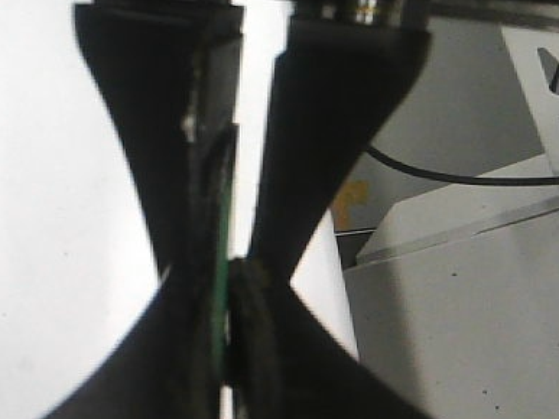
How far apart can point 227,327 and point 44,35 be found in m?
0.249

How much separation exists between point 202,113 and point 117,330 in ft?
0.561

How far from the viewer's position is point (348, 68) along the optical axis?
13.0 centimetres

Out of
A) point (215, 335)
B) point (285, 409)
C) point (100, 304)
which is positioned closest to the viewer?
point (285, 409)

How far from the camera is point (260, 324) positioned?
0.297 feet

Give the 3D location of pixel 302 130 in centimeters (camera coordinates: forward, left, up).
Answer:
(13.9, -0.5, 1.5)

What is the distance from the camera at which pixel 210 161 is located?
0.144 meters

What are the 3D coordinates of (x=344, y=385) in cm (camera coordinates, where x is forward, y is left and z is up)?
(7.7, -0.7, -1.8)

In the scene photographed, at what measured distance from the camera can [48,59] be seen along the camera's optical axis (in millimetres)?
312

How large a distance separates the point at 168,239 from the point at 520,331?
20.14 inches

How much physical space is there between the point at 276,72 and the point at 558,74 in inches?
14.14

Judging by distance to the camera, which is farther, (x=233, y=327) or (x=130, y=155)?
(x=130, y=155)

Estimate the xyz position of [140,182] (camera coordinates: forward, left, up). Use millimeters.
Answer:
(145, 28, 5)

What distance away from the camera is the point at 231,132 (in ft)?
0.528

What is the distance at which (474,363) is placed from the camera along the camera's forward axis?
64.1cm

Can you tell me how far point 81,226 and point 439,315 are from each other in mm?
466

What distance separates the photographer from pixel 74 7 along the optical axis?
125 mm

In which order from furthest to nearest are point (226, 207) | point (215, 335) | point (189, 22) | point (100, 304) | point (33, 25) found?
point (33, 25), point (100, 304), point (226, 207), point (189, 22), point (215, 335)

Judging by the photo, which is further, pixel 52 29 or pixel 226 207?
pixel 52 29

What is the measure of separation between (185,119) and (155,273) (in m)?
0.168

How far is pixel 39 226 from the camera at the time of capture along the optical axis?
28.9 centimetres

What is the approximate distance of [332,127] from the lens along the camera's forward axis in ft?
0.453

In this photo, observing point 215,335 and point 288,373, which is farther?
point 215,335
